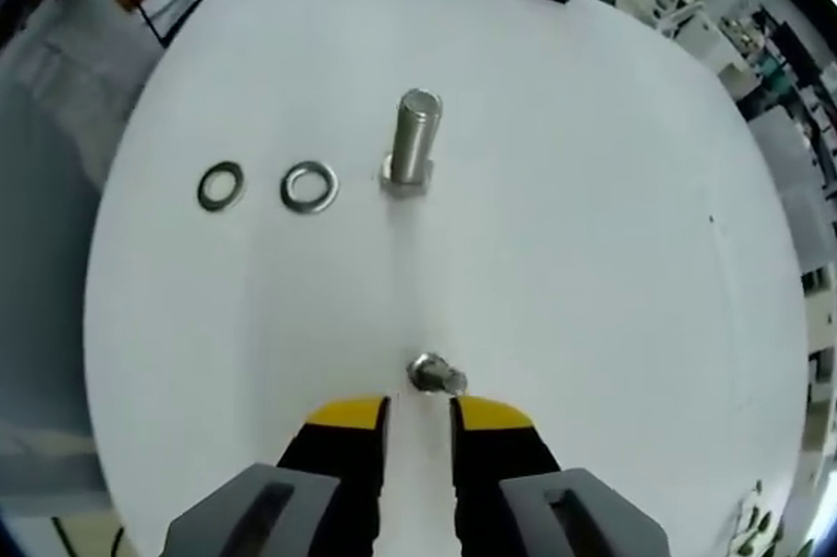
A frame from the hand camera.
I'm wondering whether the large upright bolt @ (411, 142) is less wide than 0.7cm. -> No.
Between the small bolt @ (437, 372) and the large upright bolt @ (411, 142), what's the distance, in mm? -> 114mm.
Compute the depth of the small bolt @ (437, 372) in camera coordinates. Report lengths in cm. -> 15.2cm.
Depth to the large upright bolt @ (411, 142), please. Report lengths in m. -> 0.144m.
